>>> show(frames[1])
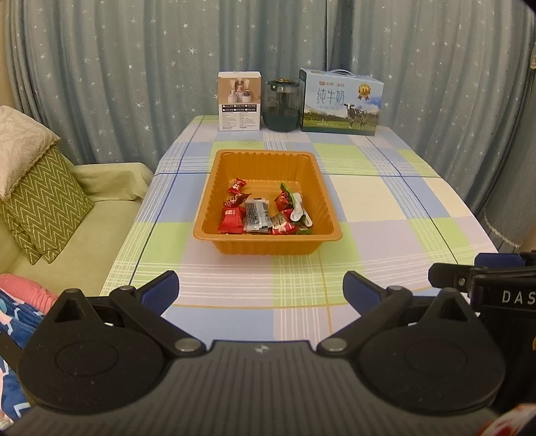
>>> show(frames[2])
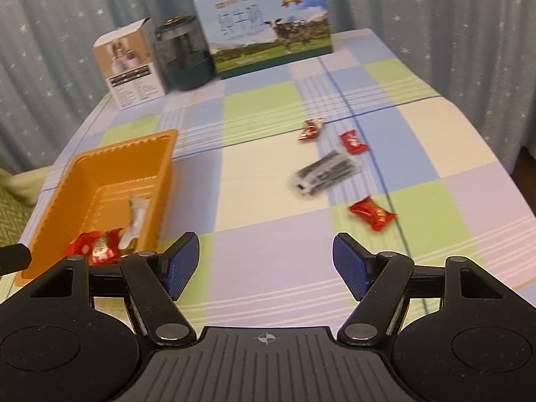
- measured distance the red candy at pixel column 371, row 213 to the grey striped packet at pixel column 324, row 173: 8.3 cm.
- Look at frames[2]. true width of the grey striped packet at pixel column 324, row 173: 3.8 cm.
